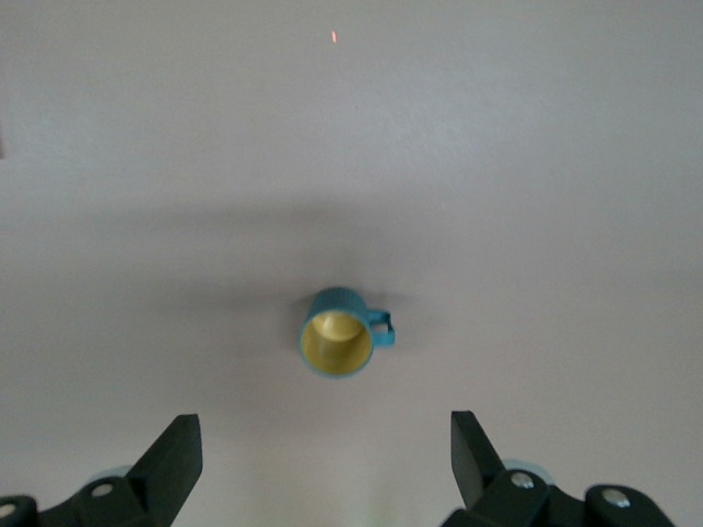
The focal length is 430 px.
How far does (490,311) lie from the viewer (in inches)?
21.75

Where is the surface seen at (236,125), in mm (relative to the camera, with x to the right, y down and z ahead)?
(-140, -167, 505)

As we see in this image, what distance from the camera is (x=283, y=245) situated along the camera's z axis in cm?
53.7

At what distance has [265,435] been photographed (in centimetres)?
59.9

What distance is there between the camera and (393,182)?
51.8 cm

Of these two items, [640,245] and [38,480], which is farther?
[38,480]

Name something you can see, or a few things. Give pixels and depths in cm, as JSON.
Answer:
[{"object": "cup", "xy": [337, 338], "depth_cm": 55.8}]

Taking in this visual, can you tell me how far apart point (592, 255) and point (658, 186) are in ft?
0.36

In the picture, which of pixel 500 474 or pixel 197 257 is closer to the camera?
pixel 500 474

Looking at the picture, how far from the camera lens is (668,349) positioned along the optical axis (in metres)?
0.56

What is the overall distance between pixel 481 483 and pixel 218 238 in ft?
1.57

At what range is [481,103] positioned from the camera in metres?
0.49

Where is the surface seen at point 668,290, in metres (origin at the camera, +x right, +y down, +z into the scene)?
(0.404, 0.032, 0.541)

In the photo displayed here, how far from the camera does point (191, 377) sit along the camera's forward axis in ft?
1.91

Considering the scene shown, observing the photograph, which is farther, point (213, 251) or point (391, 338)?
point (213, 251)

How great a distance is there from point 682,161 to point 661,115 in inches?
2.46

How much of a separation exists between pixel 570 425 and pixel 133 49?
738 mm

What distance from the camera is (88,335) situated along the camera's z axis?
569 millimetres
